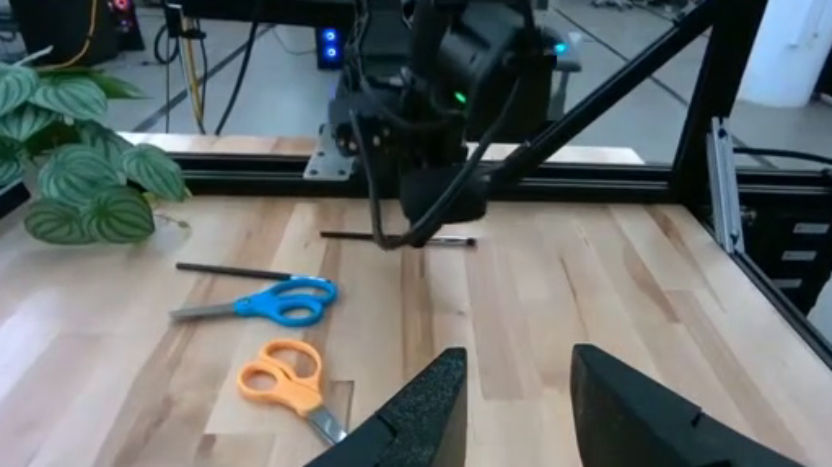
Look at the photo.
how far left or right do the fingers have to go to be in line with the blue scissors at pixel [272, 305] Answer: Left by 16.8 centimetres
how far left or right do the fingers have to go to be in line with the orange scissors at pixel [293, 392] Answer: Left by 12.6 centimetres
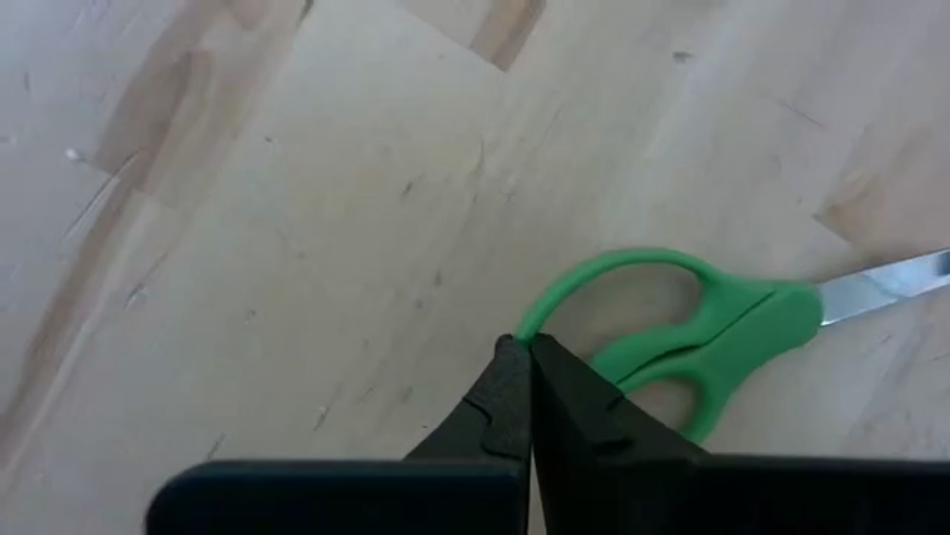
how far left or right do the fingers have to go to be in line with the scissors at pixel [760, 317] Answer: Right by 5.7 centimetres
